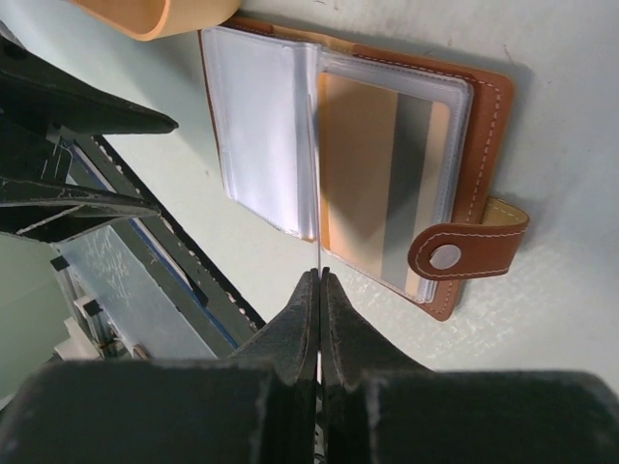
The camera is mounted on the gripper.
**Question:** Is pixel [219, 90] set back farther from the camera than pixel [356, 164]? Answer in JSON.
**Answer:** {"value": true}

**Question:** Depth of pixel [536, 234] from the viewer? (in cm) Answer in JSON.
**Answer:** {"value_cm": 13.6}

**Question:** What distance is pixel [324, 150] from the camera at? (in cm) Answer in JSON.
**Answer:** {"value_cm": 17.4}

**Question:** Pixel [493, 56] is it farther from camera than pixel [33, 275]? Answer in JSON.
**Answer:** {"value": false}

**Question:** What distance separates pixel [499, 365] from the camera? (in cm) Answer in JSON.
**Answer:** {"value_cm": 17.4}

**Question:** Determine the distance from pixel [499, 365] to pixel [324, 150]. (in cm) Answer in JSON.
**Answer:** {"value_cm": 11.8}

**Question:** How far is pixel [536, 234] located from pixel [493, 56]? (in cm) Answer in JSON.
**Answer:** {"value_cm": 5.9}

